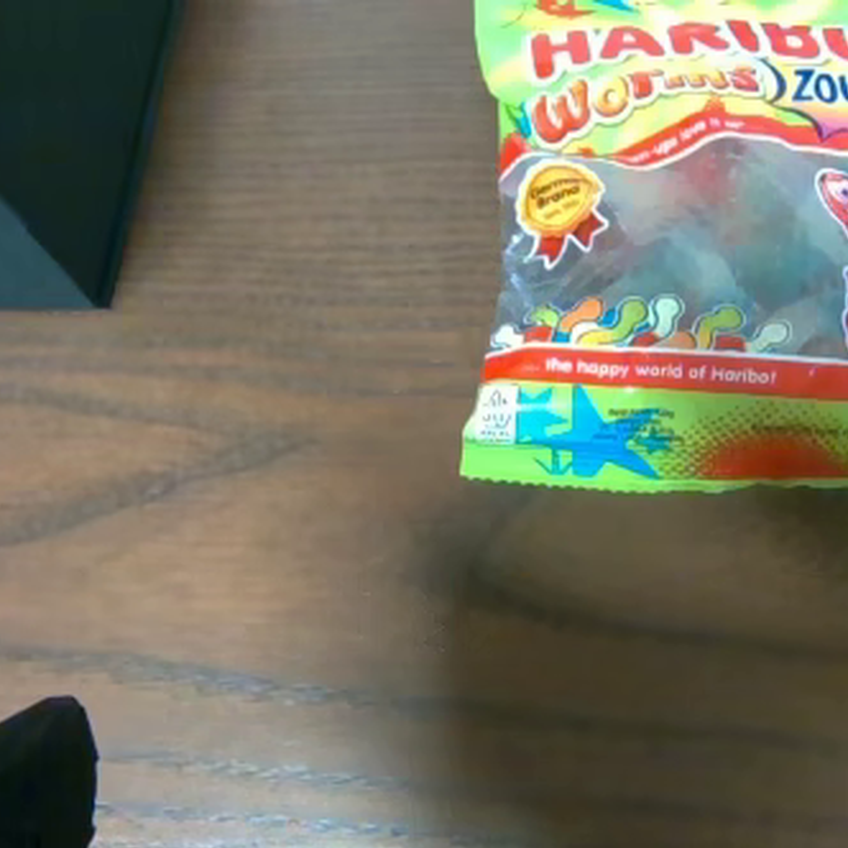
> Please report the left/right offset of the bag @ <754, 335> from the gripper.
Right: 6.3 centimeters.
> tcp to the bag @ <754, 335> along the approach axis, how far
Around 11.8 centimeters.
